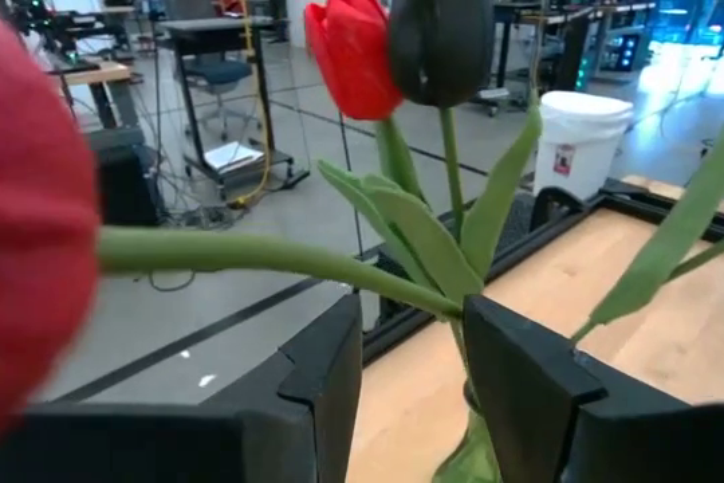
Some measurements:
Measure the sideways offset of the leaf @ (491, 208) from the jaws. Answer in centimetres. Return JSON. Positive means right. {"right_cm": 3.3}
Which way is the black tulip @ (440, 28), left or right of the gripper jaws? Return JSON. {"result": "right"}
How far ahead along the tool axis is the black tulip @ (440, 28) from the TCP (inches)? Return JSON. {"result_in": 2.1}
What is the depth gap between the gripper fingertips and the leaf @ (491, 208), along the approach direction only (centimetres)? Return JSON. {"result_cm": 5.8}
